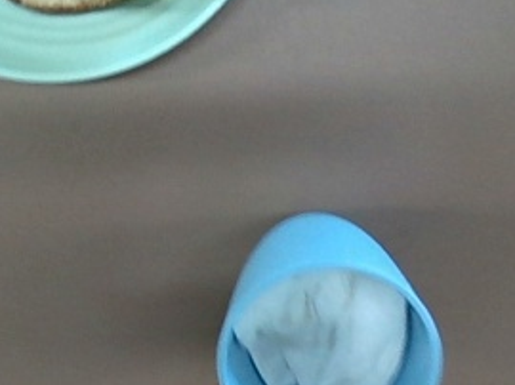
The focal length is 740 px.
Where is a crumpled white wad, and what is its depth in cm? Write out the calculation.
Location: (321, 338)
Edges: (238, 320), (408, 347)
Span in the image = √((408 − 238)² + (347 − 320)²) = 172 px
Physical span ≈ 6.8 cm
Depth = focal length × physical span / span in the image = 740 × 6.8 / 172 = 29.3 cm
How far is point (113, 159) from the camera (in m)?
0.35
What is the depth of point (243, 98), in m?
0.34
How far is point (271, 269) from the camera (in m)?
0.29
